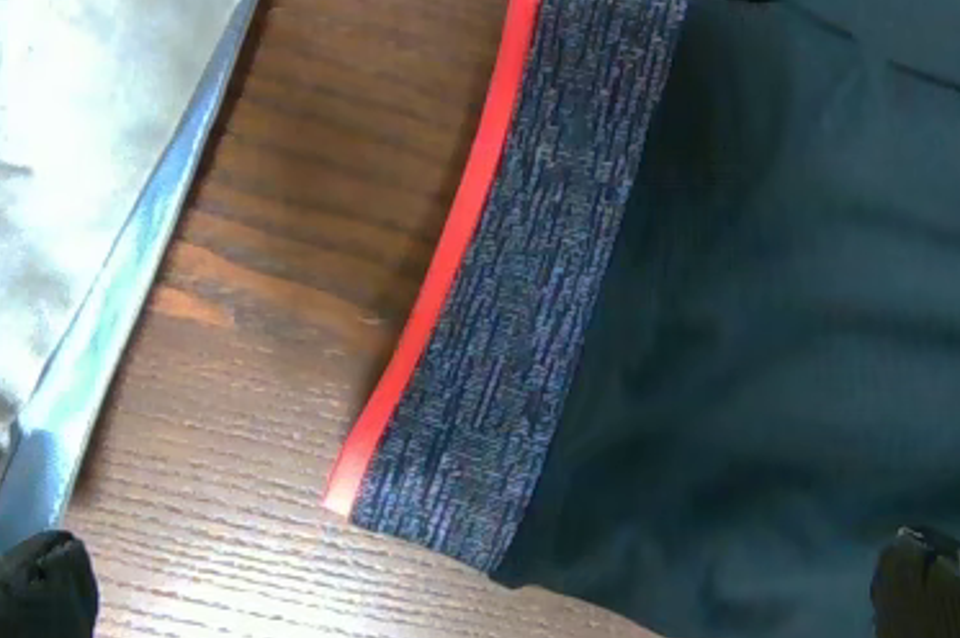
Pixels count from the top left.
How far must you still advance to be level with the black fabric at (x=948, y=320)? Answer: The black fabric at (x=948, y=320): 14.2 cm.
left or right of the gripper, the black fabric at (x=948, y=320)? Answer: Looks like right.
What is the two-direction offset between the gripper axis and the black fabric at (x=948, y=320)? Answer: The gripper should go 13.3 cm to the right and 4.5 cm down.
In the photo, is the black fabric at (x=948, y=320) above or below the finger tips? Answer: In the photo, the black fabric at (x=948, y=320) is above the finger tips.
